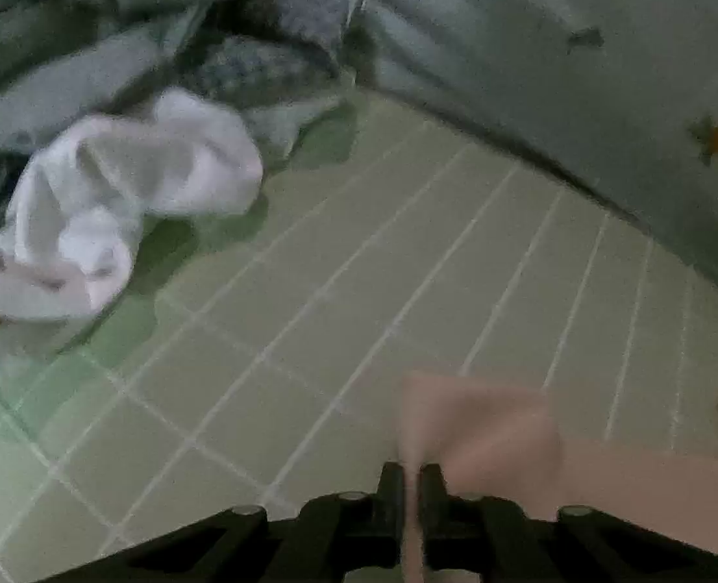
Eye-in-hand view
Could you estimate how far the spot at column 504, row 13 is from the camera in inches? 11.2 inches
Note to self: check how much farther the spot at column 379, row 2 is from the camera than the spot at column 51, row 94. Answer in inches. 7.2 inches
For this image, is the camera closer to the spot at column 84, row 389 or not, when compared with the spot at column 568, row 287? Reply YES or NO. YES
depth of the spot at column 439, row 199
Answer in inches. 11.9 inches
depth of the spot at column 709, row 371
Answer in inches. 9.3 inches
